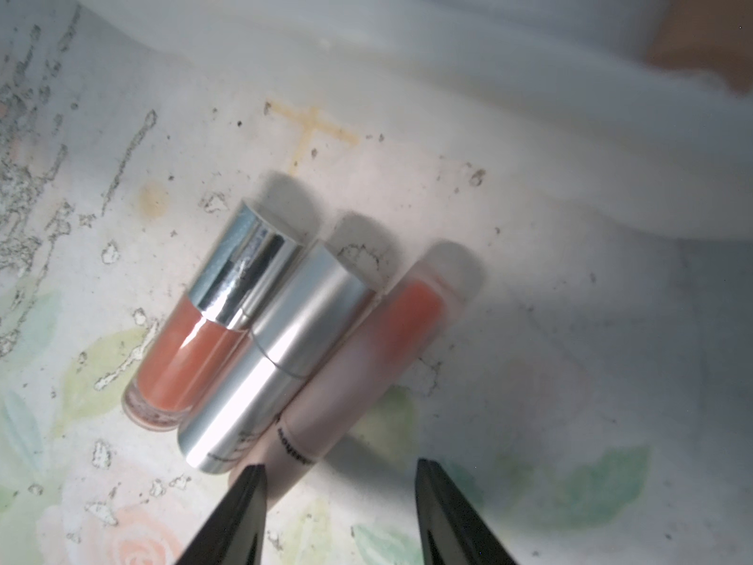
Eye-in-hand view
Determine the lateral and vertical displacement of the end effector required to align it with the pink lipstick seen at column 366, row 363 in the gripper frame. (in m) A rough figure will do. You'd move 0.01 meters right and 0.03 meters up.
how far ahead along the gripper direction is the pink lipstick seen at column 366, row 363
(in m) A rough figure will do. Close to 0.01 meters.
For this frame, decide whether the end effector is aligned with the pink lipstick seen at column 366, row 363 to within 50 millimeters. Yes.
